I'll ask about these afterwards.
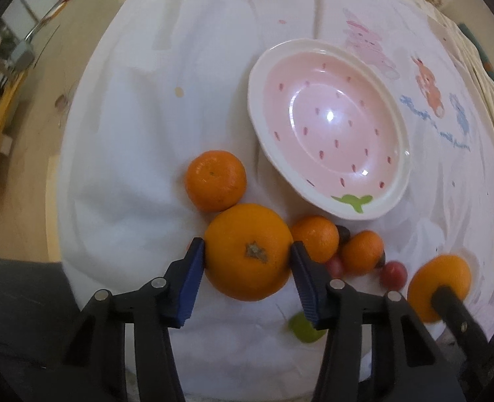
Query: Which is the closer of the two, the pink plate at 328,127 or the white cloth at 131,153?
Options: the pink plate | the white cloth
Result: the white cloth
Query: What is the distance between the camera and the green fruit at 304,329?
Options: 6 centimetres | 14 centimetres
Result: 14 centimetres
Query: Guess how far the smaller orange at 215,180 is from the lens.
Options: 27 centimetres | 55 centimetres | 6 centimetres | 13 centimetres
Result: 13 centimetres
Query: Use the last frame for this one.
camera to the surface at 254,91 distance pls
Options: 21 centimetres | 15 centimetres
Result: 15 centimetres
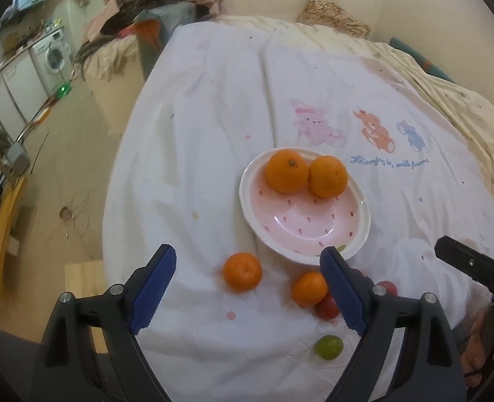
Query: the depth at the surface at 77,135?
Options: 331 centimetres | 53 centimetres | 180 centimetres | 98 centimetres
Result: 98 centimetres
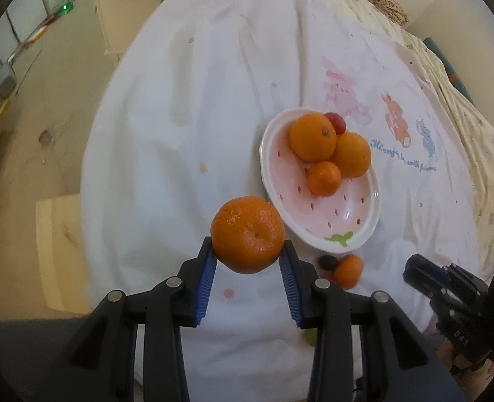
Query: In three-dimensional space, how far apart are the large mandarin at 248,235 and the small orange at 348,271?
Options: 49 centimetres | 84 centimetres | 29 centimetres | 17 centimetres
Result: 17 centimetres
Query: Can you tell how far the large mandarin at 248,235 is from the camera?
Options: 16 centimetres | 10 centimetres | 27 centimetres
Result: 10 centimetres
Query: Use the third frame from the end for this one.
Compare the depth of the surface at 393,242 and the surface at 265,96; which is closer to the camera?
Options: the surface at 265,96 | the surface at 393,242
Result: the surface at 265,96
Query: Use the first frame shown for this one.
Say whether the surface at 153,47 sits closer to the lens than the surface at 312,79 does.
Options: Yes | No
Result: Yes
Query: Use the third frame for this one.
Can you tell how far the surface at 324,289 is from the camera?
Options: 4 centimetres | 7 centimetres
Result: 7 centimetres
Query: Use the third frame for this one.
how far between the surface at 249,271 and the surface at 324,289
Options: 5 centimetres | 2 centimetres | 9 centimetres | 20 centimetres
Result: 5 centimetres
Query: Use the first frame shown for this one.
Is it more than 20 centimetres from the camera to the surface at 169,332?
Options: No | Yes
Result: No
